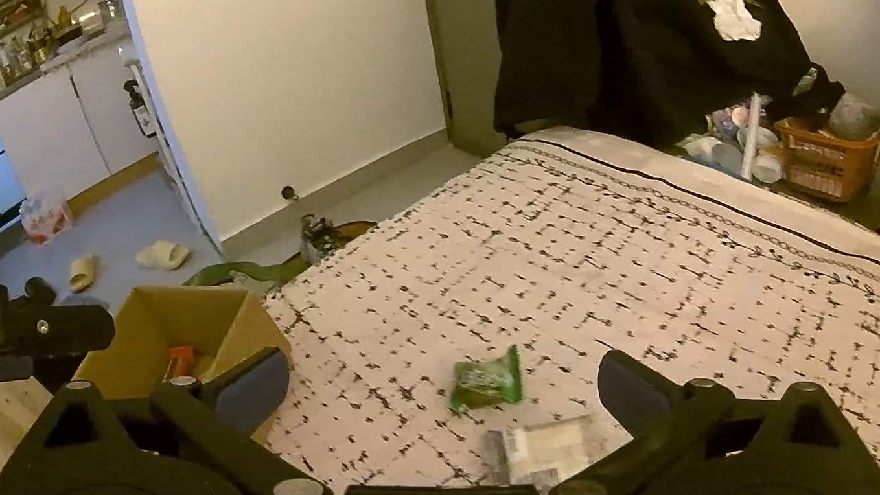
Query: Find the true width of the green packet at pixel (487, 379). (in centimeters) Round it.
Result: 4
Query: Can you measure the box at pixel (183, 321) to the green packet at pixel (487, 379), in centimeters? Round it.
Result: 28
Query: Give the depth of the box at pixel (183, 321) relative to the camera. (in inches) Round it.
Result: 16
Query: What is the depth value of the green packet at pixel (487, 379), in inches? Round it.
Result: 14
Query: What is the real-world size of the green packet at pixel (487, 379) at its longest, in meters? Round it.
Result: 0.05
